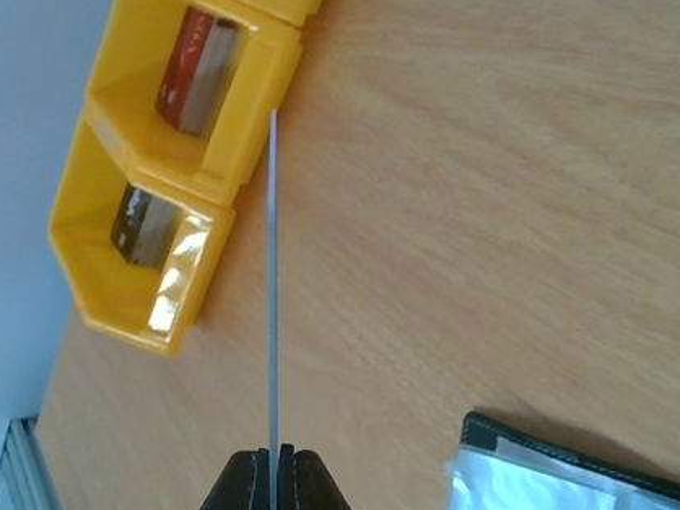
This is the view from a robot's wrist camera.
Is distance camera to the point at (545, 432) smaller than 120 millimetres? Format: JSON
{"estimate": false}

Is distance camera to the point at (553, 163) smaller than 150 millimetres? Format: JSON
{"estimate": false}

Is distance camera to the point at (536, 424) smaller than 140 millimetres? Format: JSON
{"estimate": false}

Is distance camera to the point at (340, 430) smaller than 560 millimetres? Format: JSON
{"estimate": true}

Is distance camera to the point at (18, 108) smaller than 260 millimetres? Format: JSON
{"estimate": false}

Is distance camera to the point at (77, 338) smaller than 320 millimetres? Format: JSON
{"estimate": false}

